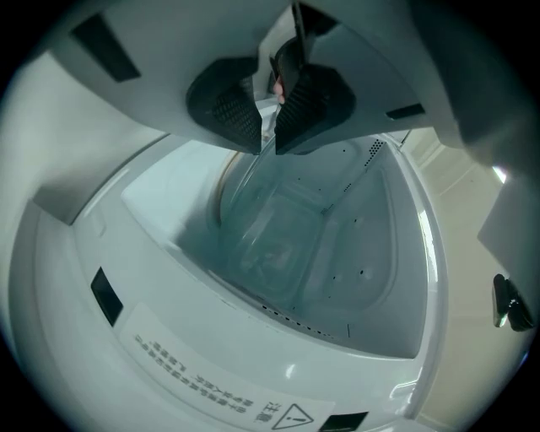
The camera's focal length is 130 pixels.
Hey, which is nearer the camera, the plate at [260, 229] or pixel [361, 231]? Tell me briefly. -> That's pixel [361, 231].
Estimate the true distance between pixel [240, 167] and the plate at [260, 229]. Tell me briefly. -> Best guess: 182 mm.
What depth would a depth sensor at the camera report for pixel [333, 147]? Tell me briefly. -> Somewhere near 231 mm.
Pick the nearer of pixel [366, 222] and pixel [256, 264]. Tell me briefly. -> Pixel [366, 222] is nearer the lens.
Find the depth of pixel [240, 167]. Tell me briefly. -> Somewhere near 171 mm.
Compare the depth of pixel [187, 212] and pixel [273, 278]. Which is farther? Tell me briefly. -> Pixel [273, 278] is further.
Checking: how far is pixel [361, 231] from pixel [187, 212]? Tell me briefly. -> Around 245 mm.
